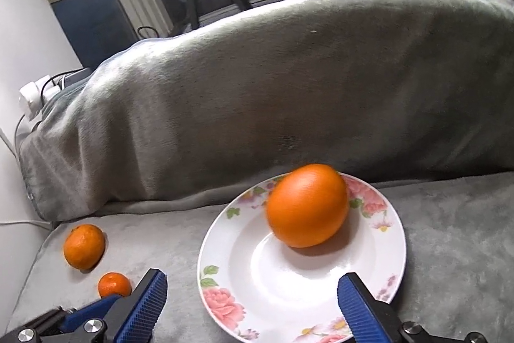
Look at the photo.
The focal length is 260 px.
<question>If the photo is trimmed a little at a time from the bottom, which of the large orange at 307,205 or the tiny orange fruit at 113,284 gets cut off first?</question>
<answer>The tiny orange fruit.</answer>
<question>Suppose the picture is reflected across a vertical line. Would the large orange at 307,205 then sit to the left or right of the tiny orange fruit at 113,284?</question>
<answer>Left.</answer>
<question>If the tiny orange fruit at 113,284 rolls and bumps the large orange at 307,205, does the large orange at 307,205 get pushed right or left as the camera sees it?</question>
<answer>Right.</answer>
